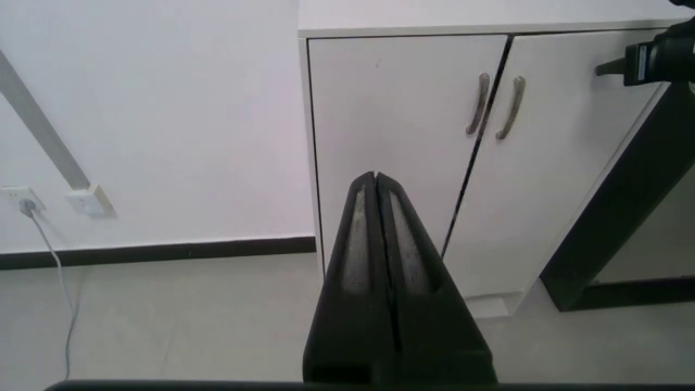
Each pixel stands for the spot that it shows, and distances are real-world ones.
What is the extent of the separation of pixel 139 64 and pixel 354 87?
46.1cm

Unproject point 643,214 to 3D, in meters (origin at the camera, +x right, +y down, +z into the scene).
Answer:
(0.555, 0.026, 0.654)

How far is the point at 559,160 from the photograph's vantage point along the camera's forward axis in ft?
1.804

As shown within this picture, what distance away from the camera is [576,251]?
2.780 ft

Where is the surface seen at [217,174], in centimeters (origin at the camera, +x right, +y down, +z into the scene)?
(-30.2, -6.2, 84.3)

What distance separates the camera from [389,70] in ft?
1.357

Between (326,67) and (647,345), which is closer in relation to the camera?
(326,67)

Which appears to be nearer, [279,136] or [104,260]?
[279,136]

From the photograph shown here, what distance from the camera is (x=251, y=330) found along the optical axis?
0.911 metres

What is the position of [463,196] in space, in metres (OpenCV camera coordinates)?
(0.196, -0.007, 0.589)

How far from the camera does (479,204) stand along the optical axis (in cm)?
60.7

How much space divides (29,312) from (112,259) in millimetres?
227

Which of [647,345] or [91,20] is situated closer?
[91,20]

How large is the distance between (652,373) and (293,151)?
3.371ft

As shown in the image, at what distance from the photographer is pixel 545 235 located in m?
0.686

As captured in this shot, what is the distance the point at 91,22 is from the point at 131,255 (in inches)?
25.54

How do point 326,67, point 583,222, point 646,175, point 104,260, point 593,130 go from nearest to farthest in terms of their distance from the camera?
point 326,67
point 593,130
point 646,175
point 583,222
point 104,260

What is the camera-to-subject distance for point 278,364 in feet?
2.813

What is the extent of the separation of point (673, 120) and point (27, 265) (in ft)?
5.114

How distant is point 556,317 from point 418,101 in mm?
826

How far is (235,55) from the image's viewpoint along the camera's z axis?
0.649 m

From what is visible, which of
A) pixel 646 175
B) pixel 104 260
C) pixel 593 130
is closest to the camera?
pixel 593 130

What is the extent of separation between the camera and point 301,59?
1.259 feet
